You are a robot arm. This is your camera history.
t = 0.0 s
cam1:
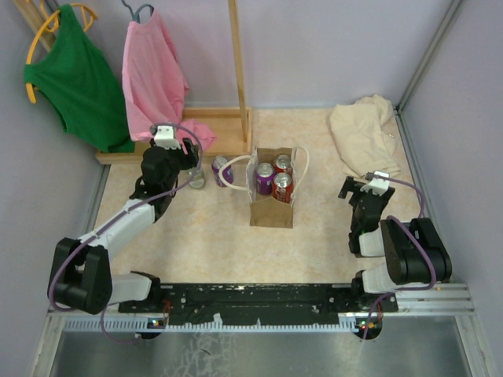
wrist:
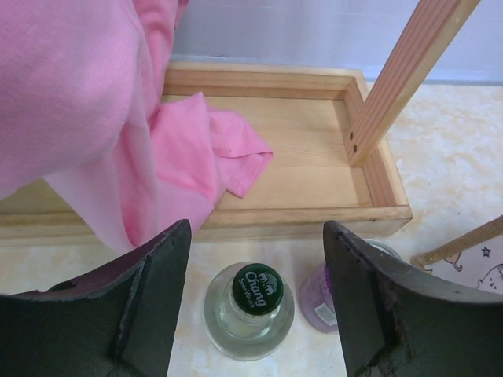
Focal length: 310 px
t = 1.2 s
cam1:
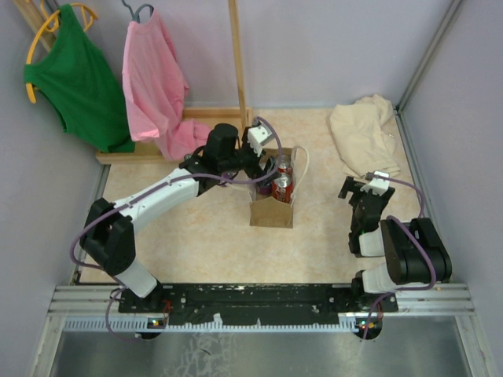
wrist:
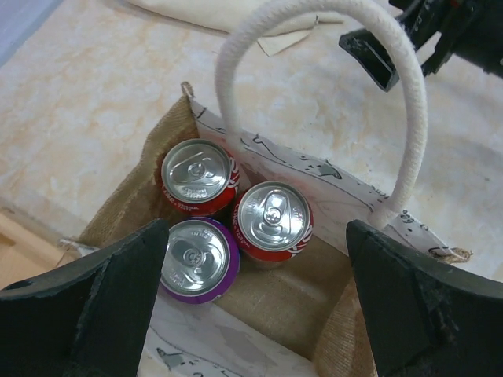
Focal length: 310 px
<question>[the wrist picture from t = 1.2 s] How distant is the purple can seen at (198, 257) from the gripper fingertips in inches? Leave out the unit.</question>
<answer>3.4</answer>
